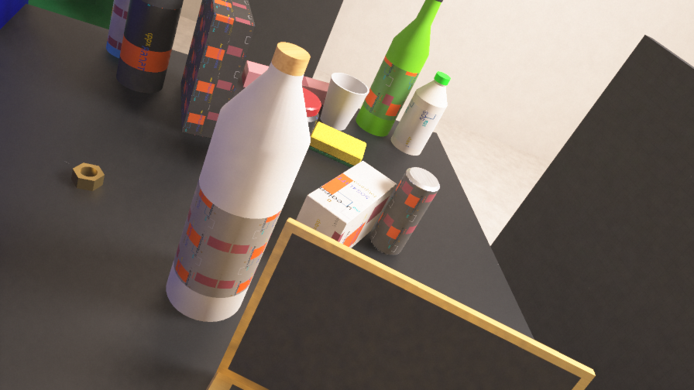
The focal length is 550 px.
Q: Checking: how far is the bottle at (421, 115) from pixel (249, 64)? (in cm) Tell me briefly.
A: Looks like 35.1 centimeters.
Q: Checking: how far is pixel (472, 336) from the box at (348, 204)? (in cm) Tell me briefly.
A: Looks like 27.8 centimeters.
Q: Checking: how far is the cup at (342, 100) from the can at (404, 210)? (in cm) Tell me briefly.
A: Looks like 33.8 centimeters.
Q: Checking: how far is pixel (261, 301) from pixel (101, 15)? (in cm) Tell me briefly.
A: Looks like 198.4 centimeters.
Q: Checking: how far is pixel (530, 350) from pixel (266, 254)? (in cm) Tell me briefly.
A: Looks like 36.7 centimeters.
Q: How far back from the lens is the can at (404, 210)? (in cm) Tell me briefly.
A: 78.4 centimeters or so.
